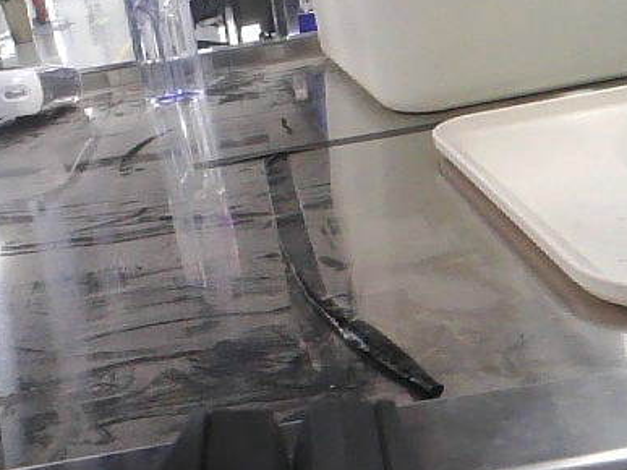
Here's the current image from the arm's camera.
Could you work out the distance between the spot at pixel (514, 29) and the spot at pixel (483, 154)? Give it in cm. 13.8
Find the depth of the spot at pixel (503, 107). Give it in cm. 58.5
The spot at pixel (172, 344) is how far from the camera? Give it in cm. 32.1
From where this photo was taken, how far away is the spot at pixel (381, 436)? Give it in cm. 10.3
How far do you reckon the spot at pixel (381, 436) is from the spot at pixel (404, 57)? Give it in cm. 50.1
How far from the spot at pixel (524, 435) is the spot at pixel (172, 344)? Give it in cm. 15.5
